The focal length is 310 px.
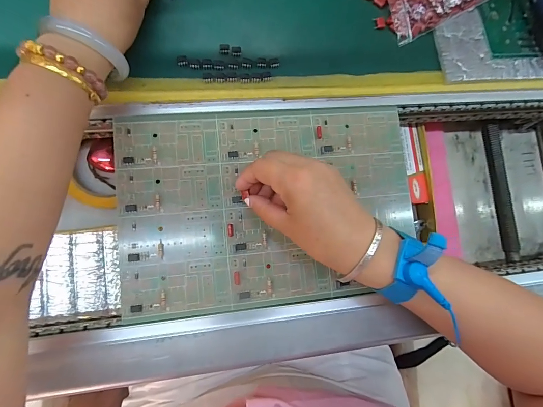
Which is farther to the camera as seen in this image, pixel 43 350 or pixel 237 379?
pixel 237 379

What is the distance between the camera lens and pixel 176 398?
0.387 meters

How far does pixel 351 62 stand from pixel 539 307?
0.275 metres

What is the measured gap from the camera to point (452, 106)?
1.129 feet

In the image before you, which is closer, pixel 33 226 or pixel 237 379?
pixel 33 226

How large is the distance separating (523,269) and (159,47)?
43.5 centimetres

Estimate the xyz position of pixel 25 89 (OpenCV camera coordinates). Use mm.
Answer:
(-157, -73, 197)

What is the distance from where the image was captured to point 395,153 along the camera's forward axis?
324 mm

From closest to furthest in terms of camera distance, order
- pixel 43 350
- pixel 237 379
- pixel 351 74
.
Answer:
pixel 43 350 → pixel 351 74 → pixel 237 379

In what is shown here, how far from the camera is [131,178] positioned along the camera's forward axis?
285 millimetres

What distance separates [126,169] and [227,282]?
140 millimetres

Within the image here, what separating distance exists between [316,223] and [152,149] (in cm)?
17.0

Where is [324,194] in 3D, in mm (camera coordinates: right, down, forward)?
(38, -6, 223)

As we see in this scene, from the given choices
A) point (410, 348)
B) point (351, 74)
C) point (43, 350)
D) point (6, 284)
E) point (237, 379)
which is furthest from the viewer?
point (410, 348)

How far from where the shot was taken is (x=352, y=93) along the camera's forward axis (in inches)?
12.38

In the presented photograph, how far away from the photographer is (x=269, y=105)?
307 millimetres

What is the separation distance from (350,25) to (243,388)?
0.432 m

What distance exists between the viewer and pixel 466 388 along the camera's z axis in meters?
0.521

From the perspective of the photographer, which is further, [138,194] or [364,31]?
[364,31]

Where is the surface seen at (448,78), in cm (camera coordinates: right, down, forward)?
(18.4, -13.1, 32.2)

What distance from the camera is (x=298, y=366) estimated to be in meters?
0.430

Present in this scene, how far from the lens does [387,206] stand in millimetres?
317

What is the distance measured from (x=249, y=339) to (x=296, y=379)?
0.165m
